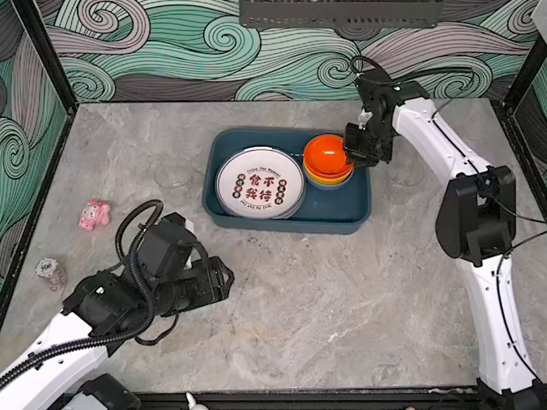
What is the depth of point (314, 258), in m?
0.957
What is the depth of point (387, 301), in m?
0.899
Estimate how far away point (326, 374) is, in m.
0.814
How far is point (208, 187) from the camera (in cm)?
100.7
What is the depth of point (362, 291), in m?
0.912
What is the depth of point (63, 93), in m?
1.225
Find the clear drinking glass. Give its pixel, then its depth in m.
(175, 177), 1.053 m
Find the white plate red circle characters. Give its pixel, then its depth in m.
(262, 183), 1.044 m
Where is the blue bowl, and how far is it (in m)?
(315, 184), 1.030 m
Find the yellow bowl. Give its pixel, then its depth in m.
(321, 183), 1.030 m
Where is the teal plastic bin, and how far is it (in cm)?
(255, 177), 105.7 cm
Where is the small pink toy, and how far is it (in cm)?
(96, 212), 98.5 cm
